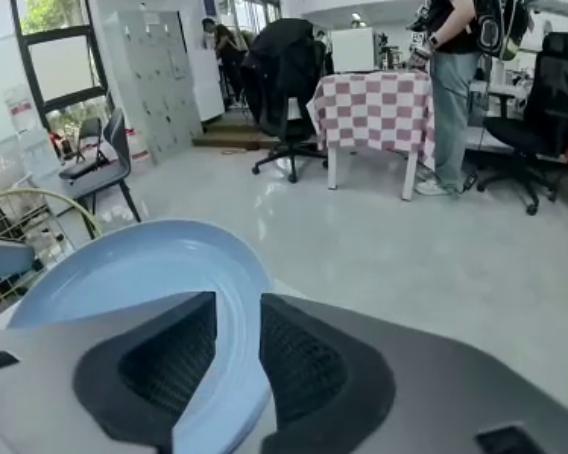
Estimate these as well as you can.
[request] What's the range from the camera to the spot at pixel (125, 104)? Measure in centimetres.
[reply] 204.0 cm
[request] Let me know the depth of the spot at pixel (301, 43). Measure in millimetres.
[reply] 1141 mm
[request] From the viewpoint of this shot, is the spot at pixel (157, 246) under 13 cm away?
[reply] no
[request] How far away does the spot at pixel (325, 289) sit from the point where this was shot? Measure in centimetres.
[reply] 100.8 cm
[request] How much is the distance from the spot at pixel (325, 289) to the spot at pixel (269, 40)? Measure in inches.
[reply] 55.5 in
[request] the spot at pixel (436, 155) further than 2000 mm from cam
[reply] no
